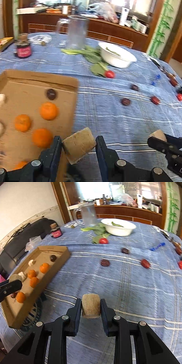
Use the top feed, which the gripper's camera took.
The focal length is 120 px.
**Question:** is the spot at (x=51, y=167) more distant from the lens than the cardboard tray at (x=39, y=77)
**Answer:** No.

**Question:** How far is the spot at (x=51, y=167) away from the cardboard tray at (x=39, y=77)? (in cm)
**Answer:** 25.4 cm.

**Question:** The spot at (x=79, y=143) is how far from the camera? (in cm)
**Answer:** 10.2 cm.

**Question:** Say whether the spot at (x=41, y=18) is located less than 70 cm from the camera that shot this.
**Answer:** No.

